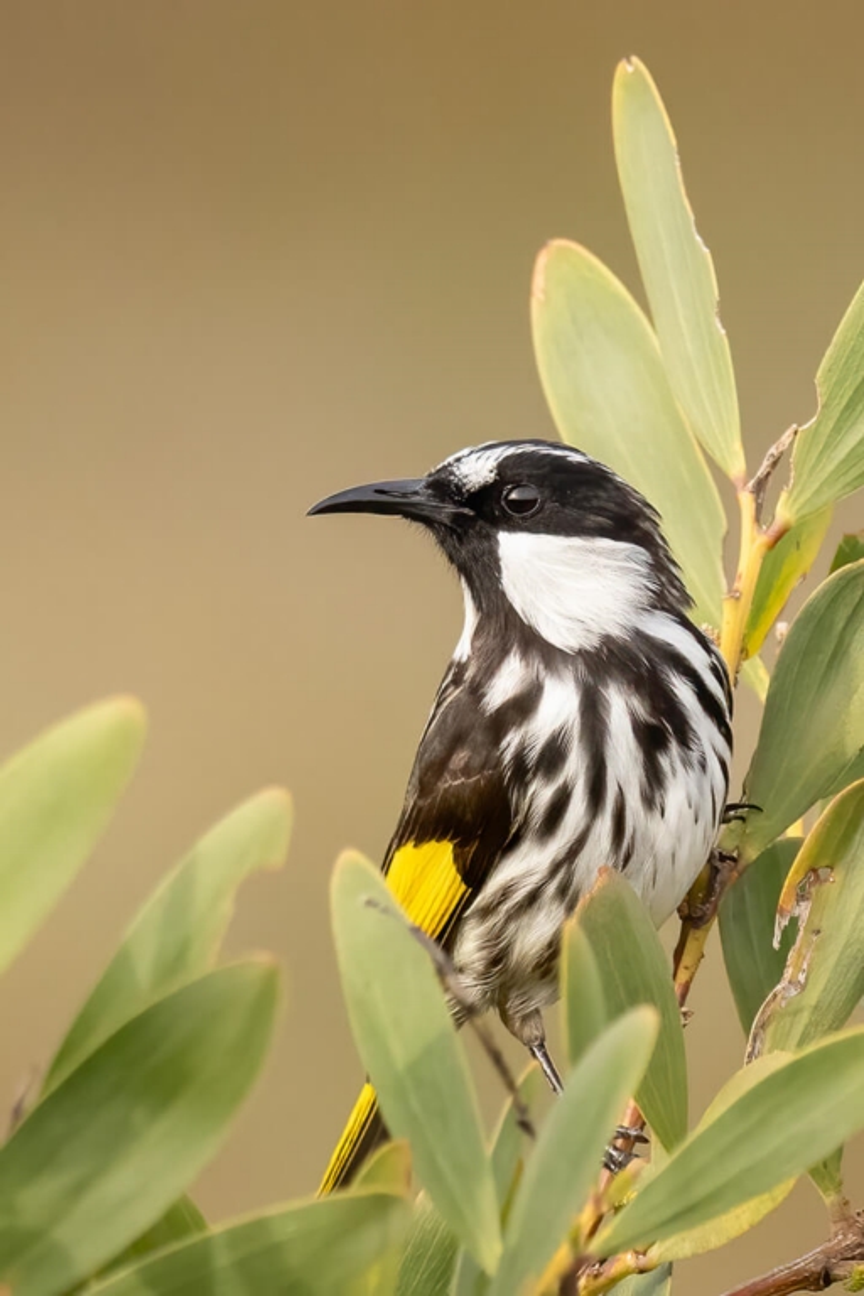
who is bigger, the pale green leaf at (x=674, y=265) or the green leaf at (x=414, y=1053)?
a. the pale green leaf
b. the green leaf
a.
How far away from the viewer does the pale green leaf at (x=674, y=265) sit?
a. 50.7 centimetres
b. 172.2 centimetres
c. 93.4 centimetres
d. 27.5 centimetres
a.
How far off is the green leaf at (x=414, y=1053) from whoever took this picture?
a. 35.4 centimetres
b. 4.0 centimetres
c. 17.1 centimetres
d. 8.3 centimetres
a.
